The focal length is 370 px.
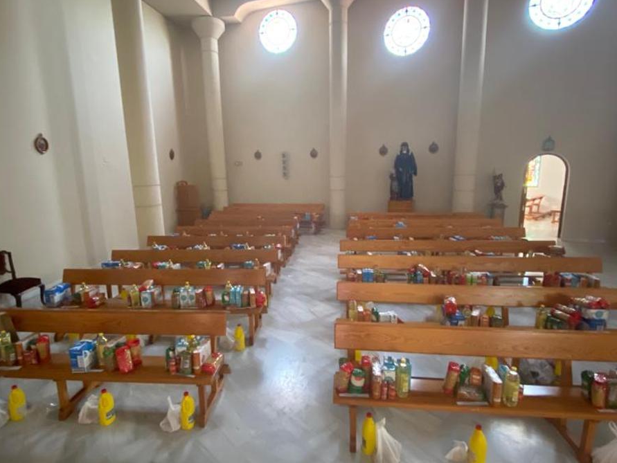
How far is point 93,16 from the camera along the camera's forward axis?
756 centimetres

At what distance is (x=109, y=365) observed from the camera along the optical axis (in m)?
3.00

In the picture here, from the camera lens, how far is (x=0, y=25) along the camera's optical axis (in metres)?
5.54

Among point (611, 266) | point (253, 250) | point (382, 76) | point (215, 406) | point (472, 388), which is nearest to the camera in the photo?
point (472, 388)

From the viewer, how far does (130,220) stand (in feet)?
29.2

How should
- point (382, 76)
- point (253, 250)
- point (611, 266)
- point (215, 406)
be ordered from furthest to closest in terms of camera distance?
point (382, 76) → point (611, 266) → point (253, 250) → point (215, 406)

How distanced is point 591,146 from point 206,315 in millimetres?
9782

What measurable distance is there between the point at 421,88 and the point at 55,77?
8.61 meters

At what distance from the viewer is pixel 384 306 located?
541 cm

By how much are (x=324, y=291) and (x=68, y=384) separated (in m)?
3.50

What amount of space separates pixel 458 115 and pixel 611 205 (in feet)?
13.5

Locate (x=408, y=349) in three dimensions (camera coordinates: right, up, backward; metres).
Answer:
(0.73, -0.86, -2.70)

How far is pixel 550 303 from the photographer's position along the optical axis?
377cm

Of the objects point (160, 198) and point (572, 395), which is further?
point (160, 198)

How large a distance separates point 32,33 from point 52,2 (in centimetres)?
86

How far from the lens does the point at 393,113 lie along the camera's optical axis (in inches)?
417

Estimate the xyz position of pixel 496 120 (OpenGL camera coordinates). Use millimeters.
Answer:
(4772, 2823, -9480)

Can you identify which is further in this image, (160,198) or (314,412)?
(160,198)

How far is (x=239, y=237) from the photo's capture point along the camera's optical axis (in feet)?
20.7

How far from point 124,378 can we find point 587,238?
10.5 m

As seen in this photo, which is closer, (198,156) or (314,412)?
(314,412)

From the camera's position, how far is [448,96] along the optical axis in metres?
10.0

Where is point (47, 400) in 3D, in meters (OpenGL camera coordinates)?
(-2.33, -1.51, -3.23)
